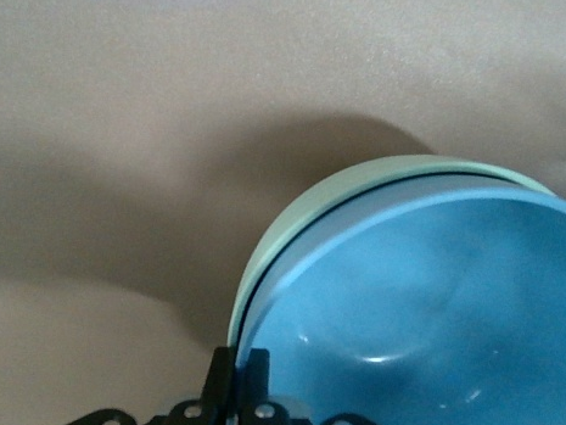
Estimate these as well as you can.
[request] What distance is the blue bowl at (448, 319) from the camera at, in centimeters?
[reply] 20.0 cm
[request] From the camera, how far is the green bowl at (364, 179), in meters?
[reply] 0.151 m
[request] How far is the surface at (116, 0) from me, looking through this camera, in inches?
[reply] 6.3 in
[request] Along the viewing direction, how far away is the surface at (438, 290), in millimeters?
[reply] 198 mm
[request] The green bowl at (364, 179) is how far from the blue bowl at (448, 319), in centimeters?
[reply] 8.6 cm
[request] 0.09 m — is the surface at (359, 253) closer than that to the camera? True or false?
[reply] false
